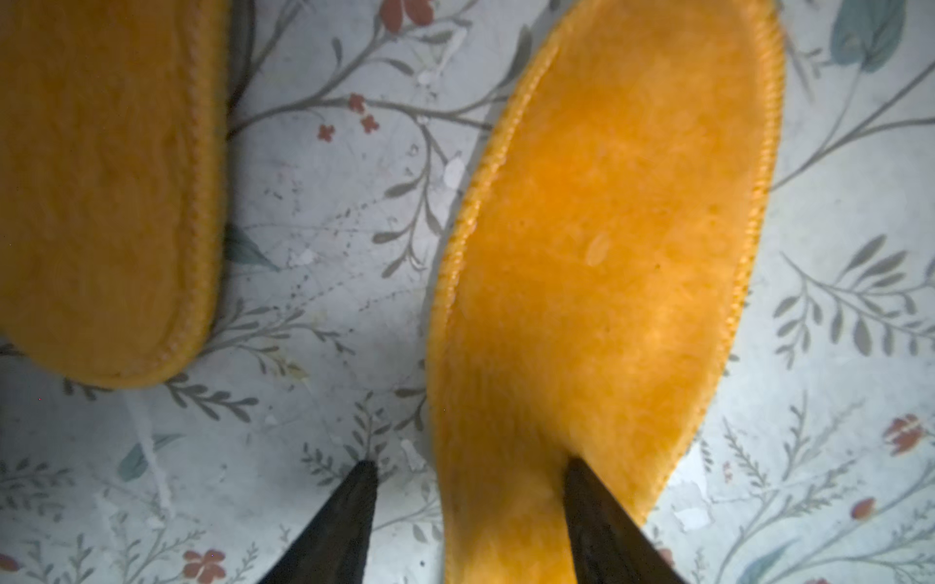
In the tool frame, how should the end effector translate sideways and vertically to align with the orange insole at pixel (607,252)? Right 1.3 inches, then up 2.4 inches
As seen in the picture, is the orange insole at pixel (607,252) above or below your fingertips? Above
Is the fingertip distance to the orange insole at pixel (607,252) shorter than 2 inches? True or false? False
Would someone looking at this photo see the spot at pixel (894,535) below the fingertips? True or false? True
